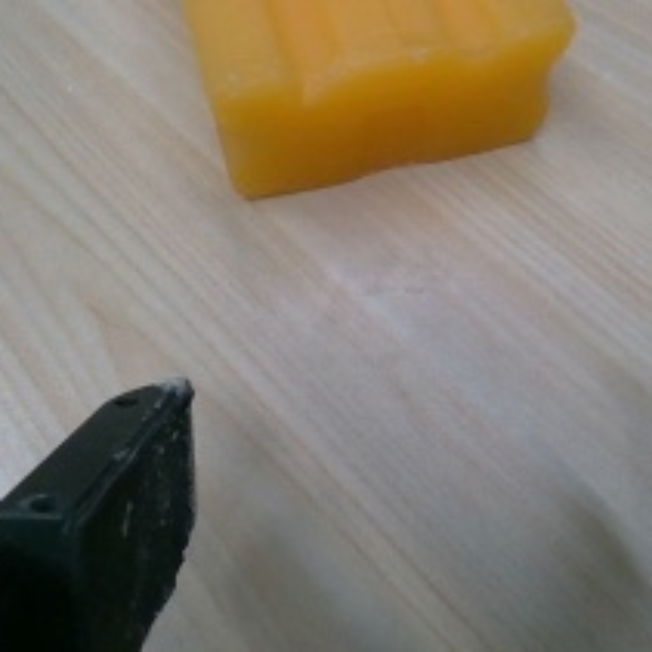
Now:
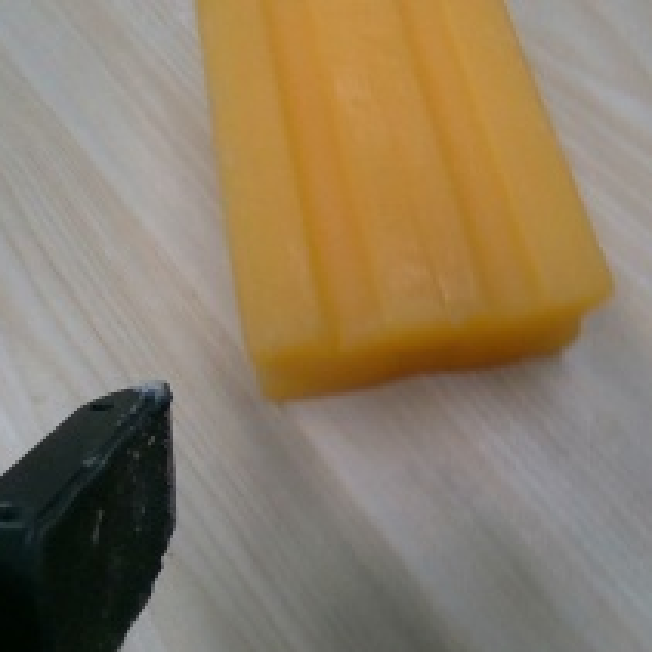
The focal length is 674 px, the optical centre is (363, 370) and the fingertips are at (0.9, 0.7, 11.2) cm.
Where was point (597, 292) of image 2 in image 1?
[559, 30]
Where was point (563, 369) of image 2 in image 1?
[543, 158]
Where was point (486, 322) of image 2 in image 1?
[450, 61]
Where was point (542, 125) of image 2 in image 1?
out of view
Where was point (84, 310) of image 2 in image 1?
[49, 140]
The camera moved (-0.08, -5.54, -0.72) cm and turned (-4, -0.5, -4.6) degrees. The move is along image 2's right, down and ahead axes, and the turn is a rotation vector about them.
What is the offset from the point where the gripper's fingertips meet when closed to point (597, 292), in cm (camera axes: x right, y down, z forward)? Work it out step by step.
Match in image 1: (559, 30)
Lens distortion: small
Without the rotation = (559, 30) rotated by (4, 0.5, 4.6) degrees = (603, -14)
Parallax in y = -14 - 292 = -306 px
Pixels from centre = -14 - 370 = -384 px
Depth = (focal length * move down - pixels from centre * move ahead) / parallax = (674 * (-5.54) - (-384) * (-0.72)) / (-306) = (-3733.96 - 276.48) / (-306) = -4010.44 / (-306) = 13.1 cm
Right of the camera = (x - centre x) * depth / focal length = (597 - 363) * 13.1 / 674 = 4.5 cm
Down from the camera = (y - centre y) * depth / focal length = (292 - 370) * 13.1 / 674 = -1.5 cm
Offset = (right, down, depth) - fingertips = (4.5, -1.5, 13.1) - (0.9, 0.7, 11.2) = (3.6, -2.2, 1.9) cm
Would the fingertips close on that exact spot? no
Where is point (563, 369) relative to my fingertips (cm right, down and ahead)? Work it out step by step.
Match in image 1: (543, 158)
Lens distortion: small
Without the rotation = (543, 158) rotated by (4, 0.5, 4.6) degrees = (573, 120)
Parallax in y = 120 - 369 = -249 px
Pixels from centre = 120 - 370 = -250 px
Depth = (focal length * move down - pixels from centre * move ahead) / parallax = (674 * (-5.54) - (-250) * (-0.72)) / (-249) = (-3733.96 - 180) / (-249) = -3913.96 / (-249) = 15.7 cm
Right of the camera = (x - centre x) * depth / focal length = (563 - 363) * 15.7 / 674 = 4.7 cm
Down from the camera = (y - centre y) * depth / focal length = (369 - 370) * 15.7 / 674 = 0.0 cm
Offset = (right, down, depth) - fingertips = (4.7, 0.0, 15.7) - (0.9, 0.7, 11.2) = (3.8, -0.7, 4.5) cm
Would the fingertips close on that exact spot? no
